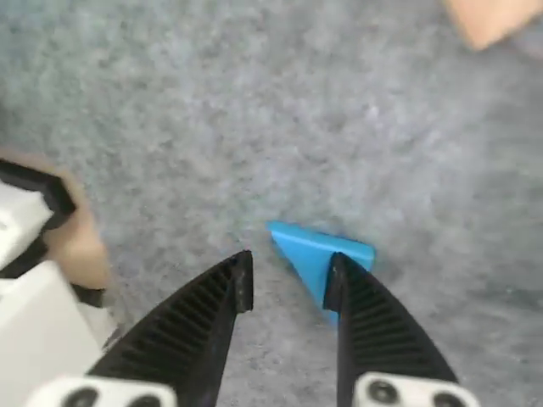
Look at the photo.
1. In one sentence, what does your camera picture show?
It shows my two dark gripper fingers reaching toward a blue triangular piece on a speckled grey surface, with white, black and tan objects partly visible at the edges.
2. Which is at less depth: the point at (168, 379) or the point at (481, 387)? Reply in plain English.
The point at (168, 379) is closer.
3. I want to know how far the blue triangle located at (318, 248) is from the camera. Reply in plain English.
Somewhere near 0.123 metres.
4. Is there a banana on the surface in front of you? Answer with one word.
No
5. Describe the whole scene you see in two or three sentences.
A small blue triangular piece lies on a mottled grey surface, between or just beyond the two dark fingers of my gripper. At the left edge there are white and black parts beside something tan or brown. Part of an orange-tan object is visible in the top right corner.
